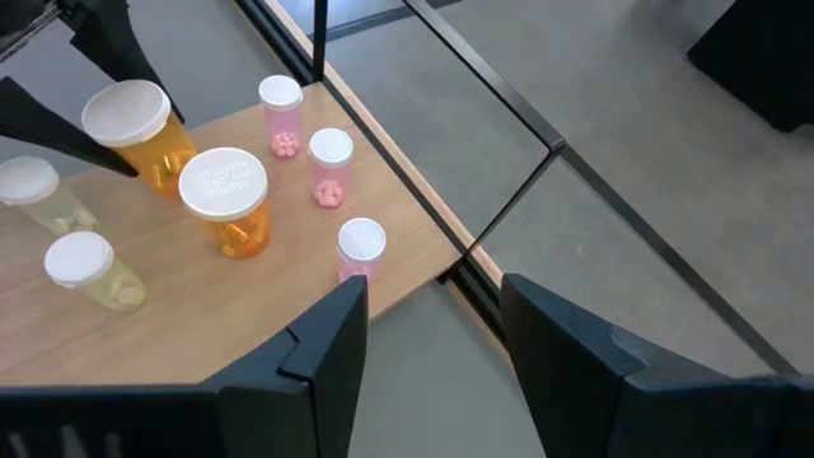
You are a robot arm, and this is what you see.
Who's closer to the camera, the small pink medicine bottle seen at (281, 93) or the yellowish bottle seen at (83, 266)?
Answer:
yellowish bottle
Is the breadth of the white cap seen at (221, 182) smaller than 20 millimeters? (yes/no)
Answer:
No.
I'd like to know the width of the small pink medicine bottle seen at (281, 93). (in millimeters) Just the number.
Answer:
23
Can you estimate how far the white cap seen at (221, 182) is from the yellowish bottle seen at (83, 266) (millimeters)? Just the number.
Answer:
75
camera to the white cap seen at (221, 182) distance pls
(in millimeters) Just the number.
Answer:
223
